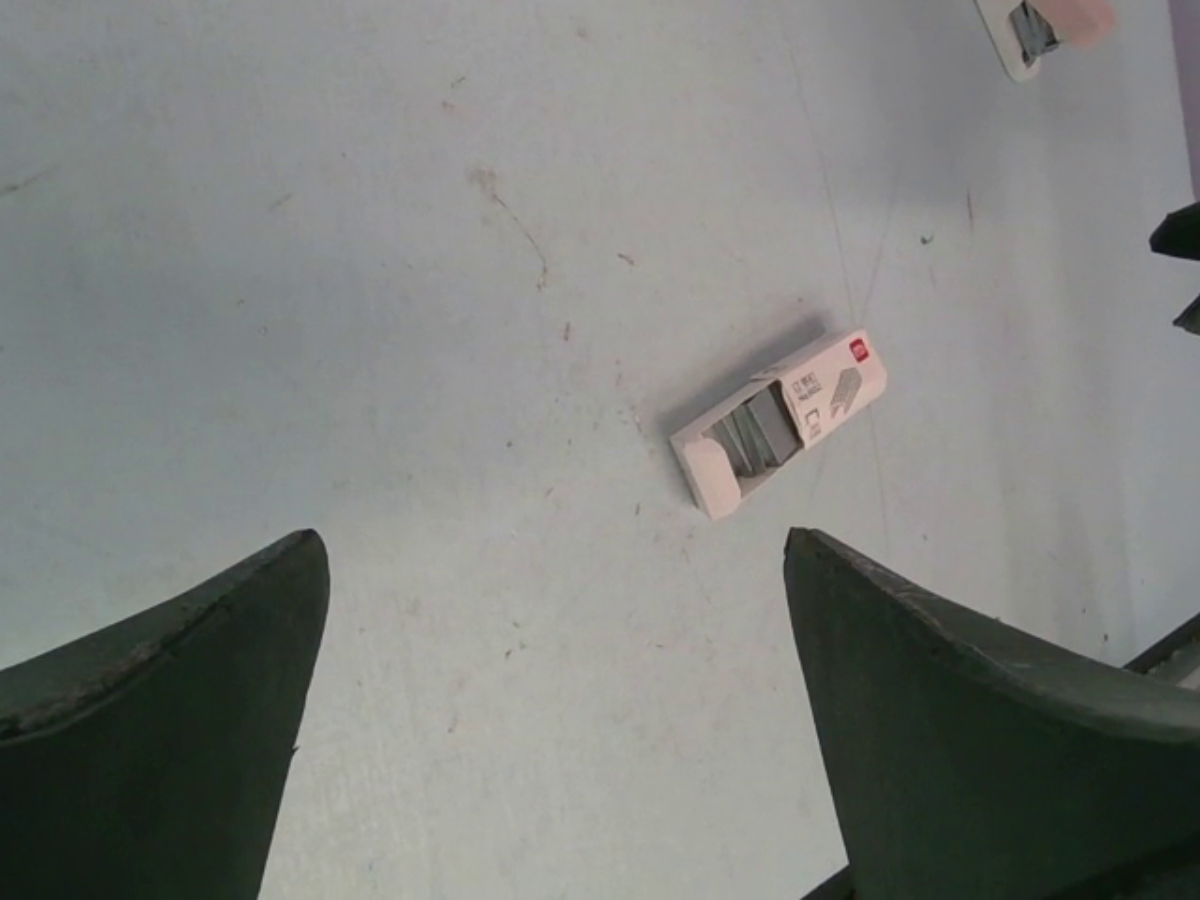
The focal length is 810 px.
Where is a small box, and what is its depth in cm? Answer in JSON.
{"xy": [814, 389], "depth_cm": 29.6}
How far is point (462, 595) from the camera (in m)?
0.230
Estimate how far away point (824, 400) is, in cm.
29.7
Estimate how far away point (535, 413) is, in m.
0.249
